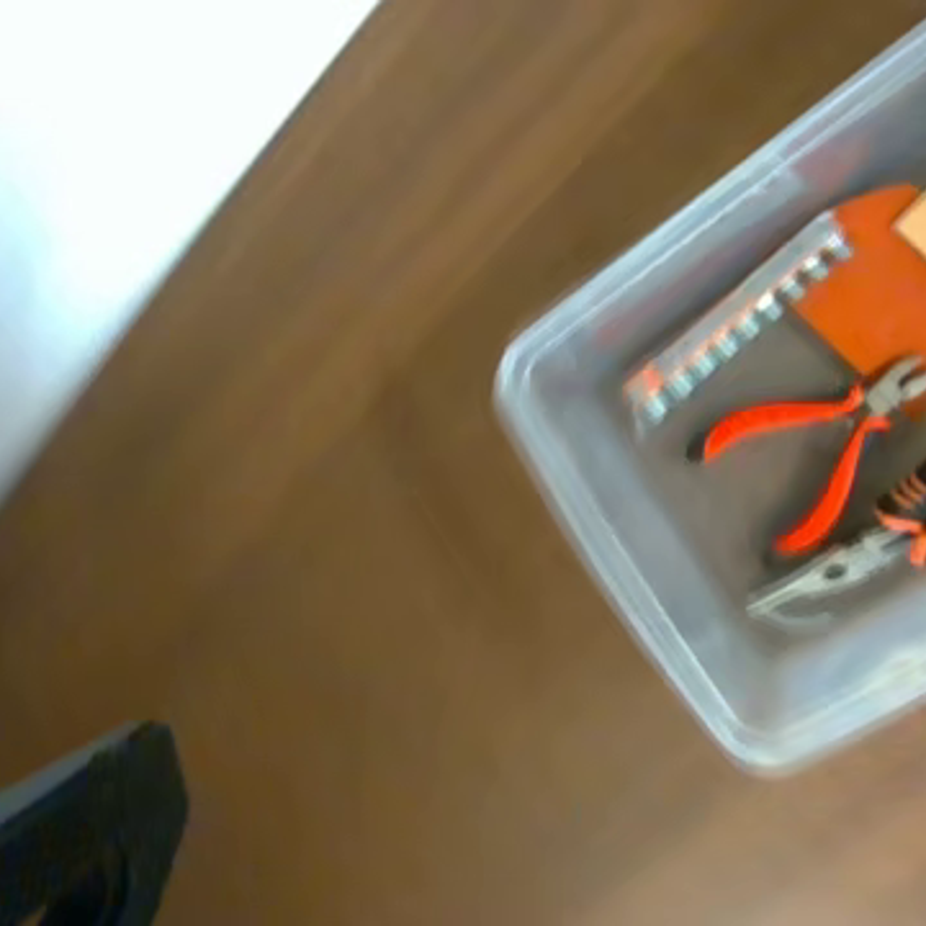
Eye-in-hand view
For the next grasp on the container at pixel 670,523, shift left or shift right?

The container at pixel 670,523? right.

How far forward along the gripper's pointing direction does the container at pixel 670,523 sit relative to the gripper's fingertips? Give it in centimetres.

28.2 centimetres more.

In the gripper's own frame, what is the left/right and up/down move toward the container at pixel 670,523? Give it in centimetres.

The gripper should go 4.1 centimetres to the right and 13.2 centimetres down.

